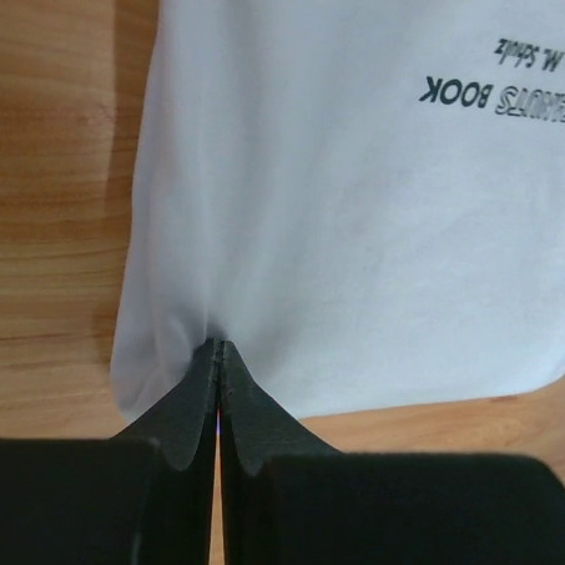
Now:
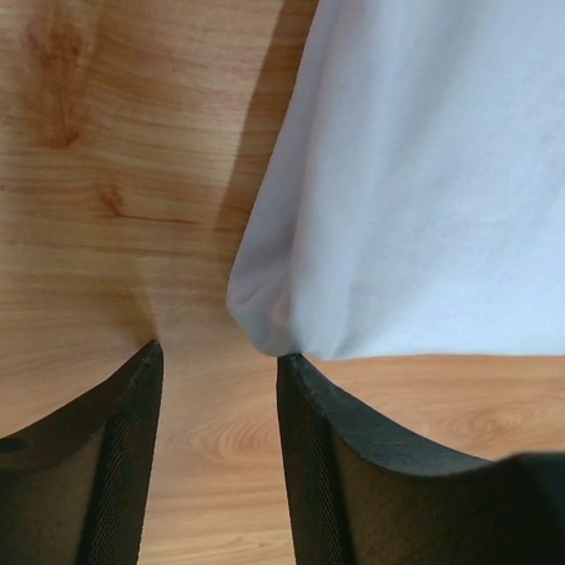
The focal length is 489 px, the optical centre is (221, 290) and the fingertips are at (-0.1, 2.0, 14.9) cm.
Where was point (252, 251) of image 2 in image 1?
[125, 352]
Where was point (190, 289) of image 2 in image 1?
[74, 392]
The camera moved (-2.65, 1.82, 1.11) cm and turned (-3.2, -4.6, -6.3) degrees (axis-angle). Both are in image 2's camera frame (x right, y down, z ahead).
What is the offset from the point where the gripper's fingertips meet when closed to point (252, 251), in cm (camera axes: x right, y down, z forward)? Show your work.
Match in image 1: (125, 352)
Lens distortion: small
Without the rotation = (125, 352) rotated by (3.2, 4.6, 6.3) degrees = (161, 315)
Parallax in x = 161 − 252 = -91 px
Pixels from centre = 161 − 221 = -60 px
Depth = (focal length × move right − pixels from centre × move ahead) / parallax = (489 × (-2.65) − (-60) × 1.11) / (-91) = (-1295.85 − (-66.6)) / (-91) = -1229.25 / (-91) = 13.5 cm
Right of the camera = (x − centre x) × depth / focal length = (252 − 221) × 13.5 / 489 = 0.9 cm
Down from the camera = (y − centre y) × depth / focal length = (251 − 290) × 13.5 / 489 = -1.1 cm
Offset = (right, down, depth) − fingertips = (0.9, -1.1, 13.5) − (-0.1, 2.0, 14.9) = (1.0, -3.1, -1.4) cm
Would the fingertips close on that exact spot? no
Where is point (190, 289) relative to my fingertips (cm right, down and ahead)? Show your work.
Match in image 1: (74, 392)
Lens distortion: small
Without the rotation = (74, 392) rotated by (3.2, 4.6, 6.3) degrees = (109, 348)
Parallax in x = 109 − 190 = -81 px
Pixels from centre = 109 − 221 = -112 px
Depth = (focal length × move right − pixels from centre × move ahead) / parallax = (489 × (-2.65) − (-112) × 1.11) / (-81) = (-1295.85 − (-124.32)) / (-81) = -1171.53 / (-81) = 14.5 cm
Right of the camera = (x − centre x) × depth / focal length = (190 − 221) × 14.5 / 489 = -0.9 cm
Down from the camera = (y − centre y) × depth / focal length = (289 − 290) × 14.5 / 489 = 0.0 cm
Offset = (right, down, depth) − fingertips = (-0.9, 0.0, 14.5) − (-0.1, 2.0, 14.9) = (-0.8, -2.0, -0.4) cm
Would the fingertips close on that exact spot? maybe
